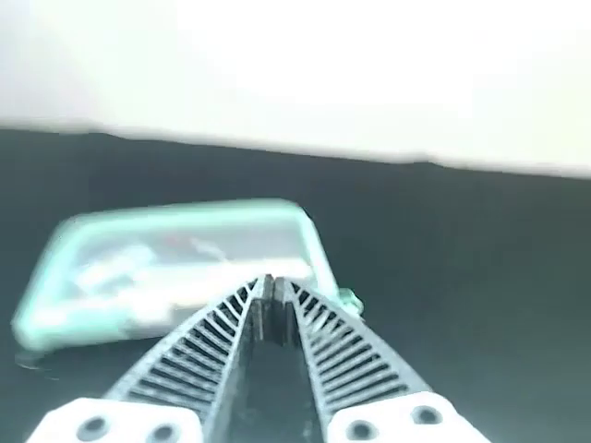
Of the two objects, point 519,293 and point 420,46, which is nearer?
point 519,293

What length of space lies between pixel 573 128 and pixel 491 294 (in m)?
0.319

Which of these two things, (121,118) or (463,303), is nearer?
(463,303)

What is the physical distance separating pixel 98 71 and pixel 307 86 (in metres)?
0.249

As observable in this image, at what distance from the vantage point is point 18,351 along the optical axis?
11.36 inches

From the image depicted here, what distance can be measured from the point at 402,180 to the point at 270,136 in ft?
0.599

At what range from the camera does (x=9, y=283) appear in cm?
33.1

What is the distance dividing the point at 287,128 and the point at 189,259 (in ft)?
0.794

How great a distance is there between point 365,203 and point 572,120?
303 millimetres

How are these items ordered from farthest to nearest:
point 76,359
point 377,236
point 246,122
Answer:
point 246,122 > point 377,236 > point 76,359

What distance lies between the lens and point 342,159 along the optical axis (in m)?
0.501

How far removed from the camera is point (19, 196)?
0.411 m

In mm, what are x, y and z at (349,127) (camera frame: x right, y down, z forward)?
(55, -120, 532)

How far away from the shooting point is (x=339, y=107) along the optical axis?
0.516m

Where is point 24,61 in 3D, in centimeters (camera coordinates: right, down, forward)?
(-33.6, -19.1, 49.5)

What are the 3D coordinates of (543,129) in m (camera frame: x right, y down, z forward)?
(0.298, -0.116, 0.525)

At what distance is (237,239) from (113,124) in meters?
0.283

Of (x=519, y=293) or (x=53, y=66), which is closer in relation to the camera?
(x=519, y=293)

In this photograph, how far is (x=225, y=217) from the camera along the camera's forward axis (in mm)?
402

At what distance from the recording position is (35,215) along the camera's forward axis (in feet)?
1.282

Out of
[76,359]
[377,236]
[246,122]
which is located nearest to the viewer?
[76,359]

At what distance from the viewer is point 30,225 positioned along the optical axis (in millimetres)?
380

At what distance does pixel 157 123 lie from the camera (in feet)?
1.769
